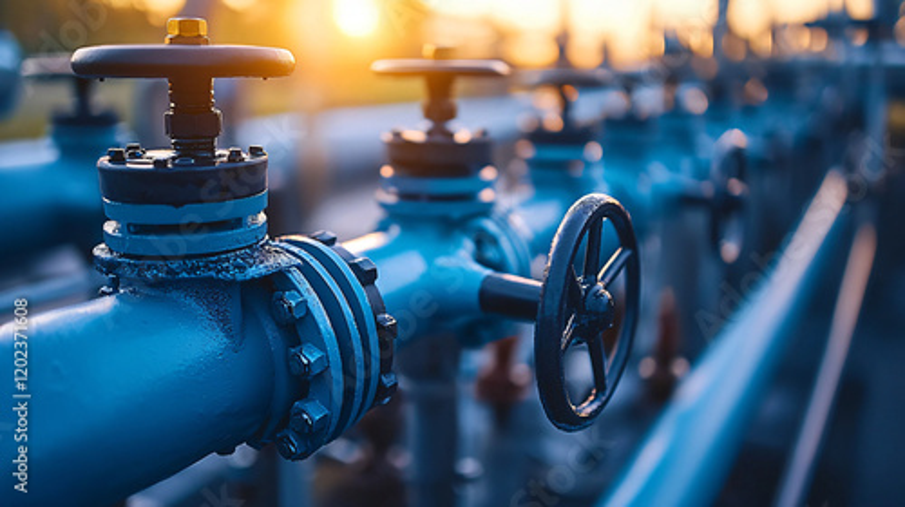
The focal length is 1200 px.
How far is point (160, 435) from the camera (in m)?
1.135
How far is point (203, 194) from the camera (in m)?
1.205
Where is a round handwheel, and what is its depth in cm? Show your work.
Position in the image: (585, 308)
Endpoints: (569, 430), (601, 196)
Size in pixels = sqrt((601 - 569)**2 + (430 - 196)**2) = 236 px
Physical size ~ 26.1 cm
Distance from the camera = focal length * physical size / size in pixels = 1200 * 26.1 / 236 = 132.7 cm
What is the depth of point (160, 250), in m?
1.212
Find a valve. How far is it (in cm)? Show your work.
Position in the image: (192, 154)
Endpoints: (181, 256), (187, 19)
Size in pixels = sqrt((187 - 181)**2 + (256 - 19)**2) = 237 px
Physical size ~ 23.9 cm
Distance from the camera = focal length * physical size / size in pixels = 1200 * 23.9 / 237 = 121.0 cm
